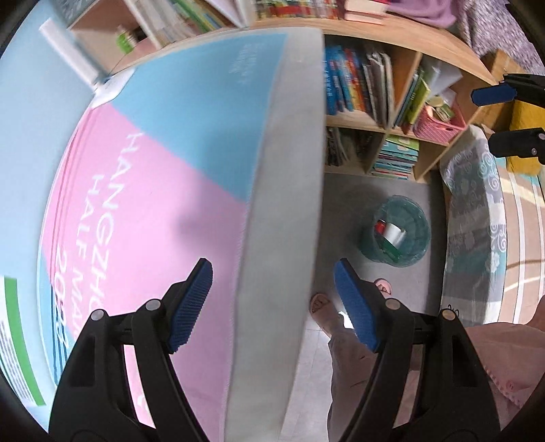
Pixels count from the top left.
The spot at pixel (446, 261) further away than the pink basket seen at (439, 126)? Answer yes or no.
yes

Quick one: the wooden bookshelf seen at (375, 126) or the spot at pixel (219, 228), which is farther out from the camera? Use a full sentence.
Of the two, the spot at pixel (219, 228) and the wooden bookshelf seen at (375, 126), the farther is the wooden bookshelf seen at (375, 126).

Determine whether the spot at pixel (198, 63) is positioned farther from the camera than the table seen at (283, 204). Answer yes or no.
yes

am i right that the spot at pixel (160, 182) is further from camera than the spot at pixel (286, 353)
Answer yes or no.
yes

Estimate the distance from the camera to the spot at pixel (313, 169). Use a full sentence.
In this image, the depth of the spot at pixel (313, 169) is roughly 8.3 in.

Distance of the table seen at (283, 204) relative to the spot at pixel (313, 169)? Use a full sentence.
Measured in 3D, the distance from the spot at pixel (313, 169) to the table seen at (283, 204) is 1.9 in.

